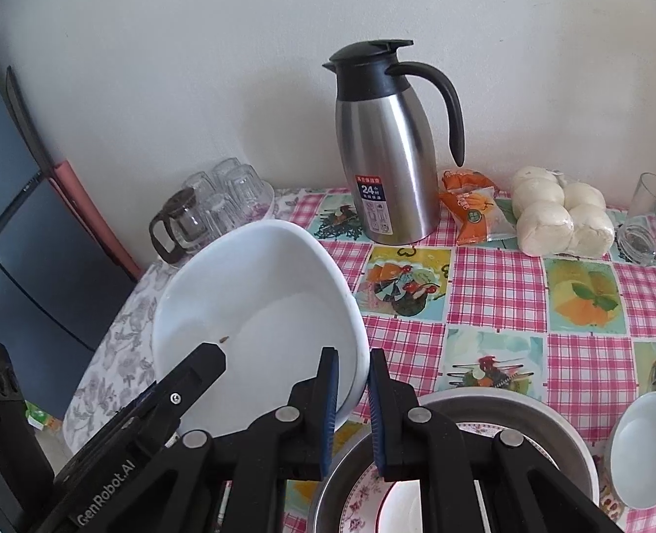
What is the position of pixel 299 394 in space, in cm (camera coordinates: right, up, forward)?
(-1.0, -4.2, 9.4)

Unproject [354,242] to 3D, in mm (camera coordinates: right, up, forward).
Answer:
(40, 36, 459)

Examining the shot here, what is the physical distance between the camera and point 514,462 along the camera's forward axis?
0.050 metres

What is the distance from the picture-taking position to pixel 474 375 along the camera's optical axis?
26.9cm

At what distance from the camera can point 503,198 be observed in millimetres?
408

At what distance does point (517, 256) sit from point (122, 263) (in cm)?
165.1

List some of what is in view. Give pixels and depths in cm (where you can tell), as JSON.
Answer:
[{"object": "metal basin", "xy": [539, 427], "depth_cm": 16.7}, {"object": "glass", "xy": [652, 216]}, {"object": "orange snack packet", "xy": [475, 211], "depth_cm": 36.3}, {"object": "steel thermos jug", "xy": [392, 162], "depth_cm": 33.9}, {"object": "floral plate", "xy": [358, 520], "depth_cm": 17.4}, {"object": "small white bowl", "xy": [649, 451]}]

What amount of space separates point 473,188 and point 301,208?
0.308 meters

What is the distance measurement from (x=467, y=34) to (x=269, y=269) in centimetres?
42.2

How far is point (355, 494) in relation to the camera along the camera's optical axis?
18.2 cm

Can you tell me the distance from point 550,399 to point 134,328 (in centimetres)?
66.3

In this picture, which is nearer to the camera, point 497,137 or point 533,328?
point 533,328

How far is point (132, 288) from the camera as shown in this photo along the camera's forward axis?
51.54 inches

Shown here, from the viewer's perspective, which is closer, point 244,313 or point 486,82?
point 244,313

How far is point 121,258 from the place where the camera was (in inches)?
51.60

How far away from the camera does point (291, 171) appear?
24.25 inches

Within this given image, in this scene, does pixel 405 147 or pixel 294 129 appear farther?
pixel 294 129

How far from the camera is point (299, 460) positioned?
0.064 m
